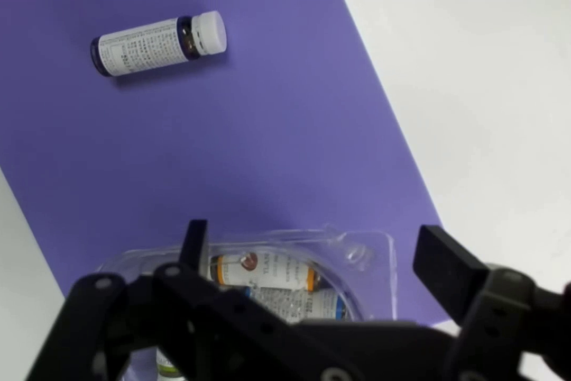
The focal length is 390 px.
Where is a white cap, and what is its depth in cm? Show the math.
Position in the image: (211, 33)
Endpoints: (193, 36), (224, 30)
Apparent size = √((224 − 193)² + (36 − 30)²) = 32 px
Physical size ≈ 1.8 cm
Distance = focal length × physical size / apparent size = 390 × 1.8 / 32 = 21.9 cm
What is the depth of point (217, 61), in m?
0.238
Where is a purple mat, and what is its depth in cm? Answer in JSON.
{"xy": [165, 148], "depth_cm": 25.6}
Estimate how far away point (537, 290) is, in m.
0.117
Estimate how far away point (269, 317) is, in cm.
8.9
